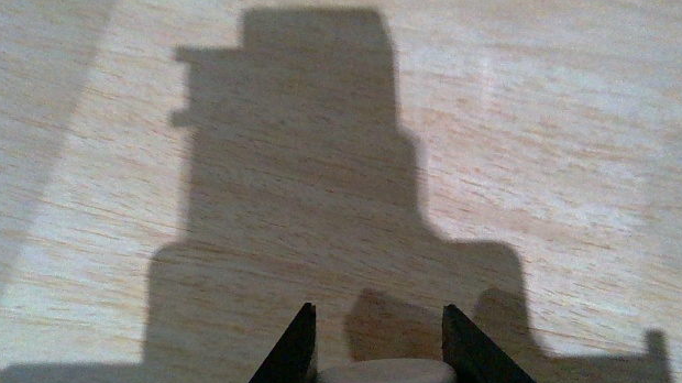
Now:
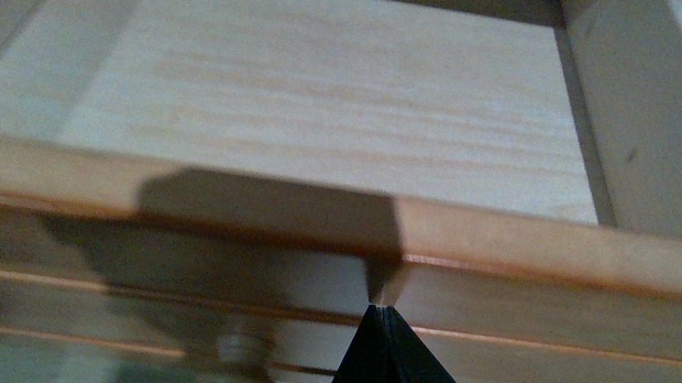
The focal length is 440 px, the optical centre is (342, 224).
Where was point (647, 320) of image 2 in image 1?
out of view
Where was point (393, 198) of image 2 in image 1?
moved
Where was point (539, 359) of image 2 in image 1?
out of view
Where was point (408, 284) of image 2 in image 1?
moved
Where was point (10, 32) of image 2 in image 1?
out of view
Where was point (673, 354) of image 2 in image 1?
out of view
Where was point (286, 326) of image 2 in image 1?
out of view
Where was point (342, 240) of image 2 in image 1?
moved
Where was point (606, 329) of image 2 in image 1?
out of view
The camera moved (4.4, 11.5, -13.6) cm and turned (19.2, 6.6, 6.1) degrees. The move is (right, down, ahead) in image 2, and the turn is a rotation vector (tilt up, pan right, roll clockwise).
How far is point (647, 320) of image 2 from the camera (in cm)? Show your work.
In image 1: out of view, so can't triangulate
Estimated depth ≈ 8.5 cm
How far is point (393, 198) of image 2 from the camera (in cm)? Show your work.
In image 1: it moved, so can't triangulate
Estimated depth ≈ 7.9 cm
